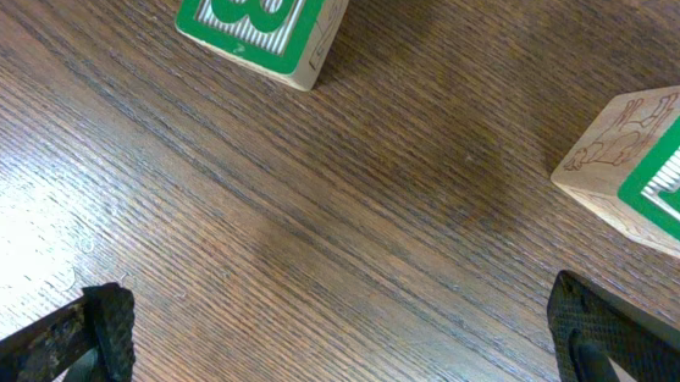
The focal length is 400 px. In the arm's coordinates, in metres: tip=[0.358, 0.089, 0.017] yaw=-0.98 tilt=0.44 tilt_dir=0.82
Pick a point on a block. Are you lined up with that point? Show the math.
Block: pixel (264, 4)
Going straight down, the gripper lands at: (335, 270)
Error right in the picture: about -0.014 m
Error up in the picture: about 0.069 m
Picture right, in the arm's axes = (cos(yaw), sin(yaw)) = (cos(-0.98), sin(-0.98)) = (0.557, -0.830)
Picture up, in the arm's axes = (-sin(yaw), cos(yaw)) = (0.830, 0.557)
Move = error right * picture right + error up * picture up = -0.014 * (0.557, -0.830) + 0.069 * (0.830, 0.557) = (0.049, 0.050) m
New position = tip + move = (0.358, 0.089) + (0.049, 0.050) = (0.407, 0.139) m
Length of the move = sqrt(0.049^2 + 0.050^2) = 0.070 m
Lined up (within 0.02 m)? 0.070 >= 0.02, so no
